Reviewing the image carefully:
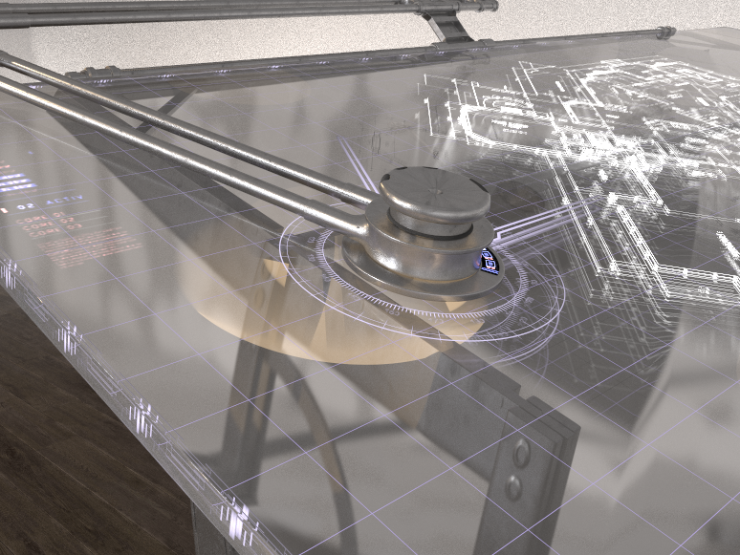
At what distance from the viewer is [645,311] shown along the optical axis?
711mm

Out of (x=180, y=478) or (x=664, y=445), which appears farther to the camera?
(x=664, y=445)

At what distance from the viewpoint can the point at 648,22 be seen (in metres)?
3.12

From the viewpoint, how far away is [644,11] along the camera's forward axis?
3.12m

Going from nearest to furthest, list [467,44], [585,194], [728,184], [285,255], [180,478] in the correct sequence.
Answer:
[180,478] → [285,255] → [585,194] → [728,184] → [467,44]

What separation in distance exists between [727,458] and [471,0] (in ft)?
4.22

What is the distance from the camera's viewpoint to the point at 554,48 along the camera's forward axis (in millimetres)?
1626

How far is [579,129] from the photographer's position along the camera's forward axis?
3.79 feet

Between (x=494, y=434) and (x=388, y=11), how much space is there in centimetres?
109

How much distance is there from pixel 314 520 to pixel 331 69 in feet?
2.97

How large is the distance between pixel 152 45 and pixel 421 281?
216 inches

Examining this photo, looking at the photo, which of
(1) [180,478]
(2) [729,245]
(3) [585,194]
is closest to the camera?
(1) [180,478]

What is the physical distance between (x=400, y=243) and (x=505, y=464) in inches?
8.6

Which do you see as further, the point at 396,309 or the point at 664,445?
the point at 396,309

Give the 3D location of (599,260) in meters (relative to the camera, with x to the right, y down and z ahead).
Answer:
(0.21, -0.02, 0.79)

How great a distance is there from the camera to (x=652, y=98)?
138cm

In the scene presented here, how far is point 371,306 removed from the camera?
650 millimetres

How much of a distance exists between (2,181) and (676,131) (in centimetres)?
91

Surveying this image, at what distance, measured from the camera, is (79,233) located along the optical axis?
0.68 m

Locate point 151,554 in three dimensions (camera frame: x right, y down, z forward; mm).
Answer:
(-422, 533, 1666)

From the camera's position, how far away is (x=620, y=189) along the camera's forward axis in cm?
97

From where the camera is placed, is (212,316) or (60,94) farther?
(60,94)

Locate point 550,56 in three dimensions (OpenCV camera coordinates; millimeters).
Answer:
(333, -408, 1550)
